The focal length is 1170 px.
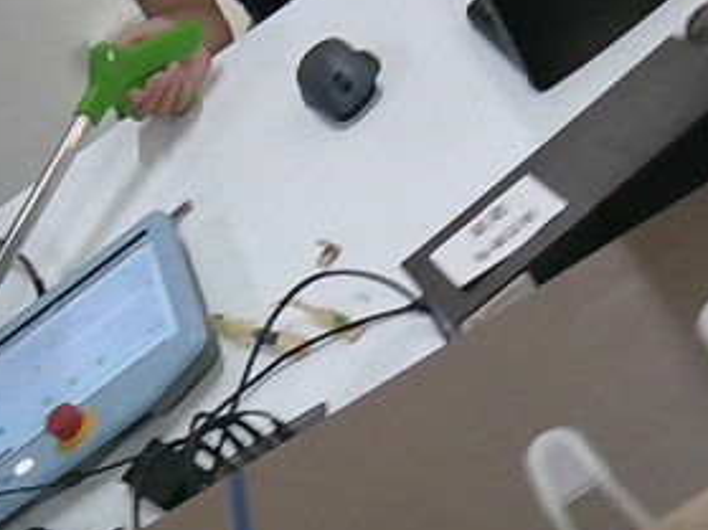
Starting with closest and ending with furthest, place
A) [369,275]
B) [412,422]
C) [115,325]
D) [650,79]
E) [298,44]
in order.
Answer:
1. [412,422]
2. [650,79]
3. [369,275]
4. [115,325]
5. [298,44]

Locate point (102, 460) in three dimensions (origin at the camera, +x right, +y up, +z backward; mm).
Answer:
(-192, -150, -892)

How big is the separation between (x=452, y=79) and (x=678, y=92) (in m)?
0.297

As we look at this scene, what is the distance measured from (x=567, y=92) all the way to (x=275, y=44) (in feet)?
1.303

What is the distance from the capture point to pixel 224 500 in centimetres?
65.0

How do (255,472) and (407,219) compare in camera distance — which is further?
(407,219)

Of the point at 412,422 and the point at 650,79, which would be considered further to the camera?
the point at 650,79

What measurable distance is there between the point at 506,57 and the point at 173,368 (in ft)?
1.207

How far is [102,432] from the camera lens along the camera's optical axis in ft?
2.894

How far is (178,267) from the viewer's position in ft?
3.185

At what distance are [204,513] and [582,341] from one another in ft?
0.763

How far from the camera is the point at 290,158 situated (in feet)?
3.444

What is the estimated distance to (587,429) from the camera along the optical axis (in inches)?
21.49

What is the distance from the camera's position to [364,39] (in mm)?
1115

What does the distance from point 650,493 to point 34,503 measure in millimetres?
551

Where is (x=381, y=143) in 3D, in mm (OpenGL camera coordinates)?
(23, 101, -991)

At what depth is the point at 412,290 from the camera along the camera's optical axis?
845 mm

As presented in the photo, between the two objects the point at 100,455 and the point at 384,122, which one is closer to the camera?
the point at 100,455

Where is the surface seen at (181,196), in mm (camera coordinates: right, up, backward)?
(-161, 63, -1110)

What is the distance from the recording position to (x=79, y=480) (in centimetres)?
89.2

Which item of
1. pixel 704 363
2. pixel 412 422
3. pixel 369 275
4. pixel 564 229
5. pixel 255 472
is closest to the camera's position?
pixel 704 363

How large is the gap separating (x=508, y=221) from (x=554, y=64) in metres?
0.106

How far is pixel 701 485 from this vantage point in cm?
49.3
